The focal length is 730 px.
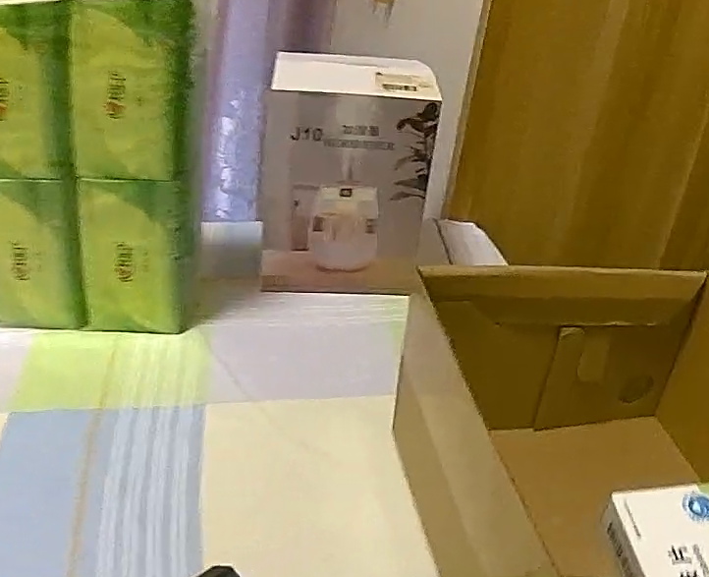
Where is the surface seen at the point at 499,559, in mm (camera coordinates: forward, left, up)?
(286, -59, -112)

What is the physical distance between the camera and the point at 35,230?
51.7 centimetres

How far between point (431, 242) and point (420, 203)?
0.139 m

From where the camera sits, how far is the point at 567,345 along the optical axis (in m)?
0.465

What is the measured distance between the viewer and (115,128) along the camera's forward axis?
1.581ft

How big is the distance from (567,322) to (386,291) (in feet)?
0.716

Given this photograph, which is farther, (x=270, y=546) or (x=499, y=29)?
(x=499, y=29)

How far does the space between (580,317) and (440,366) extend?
0.436 ft

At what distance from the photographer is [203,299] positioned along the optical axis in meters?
0.616

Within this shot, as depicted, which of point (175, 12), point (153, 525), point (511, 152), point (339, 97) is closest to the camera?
point (153, 525)

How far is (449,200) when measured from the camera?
2.576ft

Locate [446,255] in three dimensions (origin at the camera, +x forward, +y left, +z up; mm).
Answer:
(724, -90, 34)

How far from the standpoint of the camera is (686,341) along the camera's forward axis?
482 millimetres

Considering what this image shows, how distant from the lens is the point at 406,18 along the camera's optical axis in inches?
36.98

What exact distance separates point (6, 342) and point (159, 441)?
0.181m

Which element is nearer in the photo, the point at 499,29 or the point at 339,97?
the point at 339,97

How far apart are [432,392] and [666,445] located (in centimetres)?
22.6

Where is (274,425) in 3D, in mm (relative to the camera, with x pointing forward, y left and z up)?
(489, 55, -90)

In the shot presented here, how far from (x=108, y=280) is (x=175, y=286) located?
5.3cm

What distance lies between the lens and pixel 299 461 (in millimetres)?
461

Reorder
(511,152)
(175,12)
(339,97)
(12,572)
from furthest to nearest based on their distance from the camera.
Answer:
(511,152) → (339,97) → (175,12) → (12,572)

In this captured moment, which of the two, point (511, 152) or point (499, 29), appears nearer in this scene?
point (499, 29)

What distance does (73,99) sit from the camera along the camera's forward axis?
47.0cm
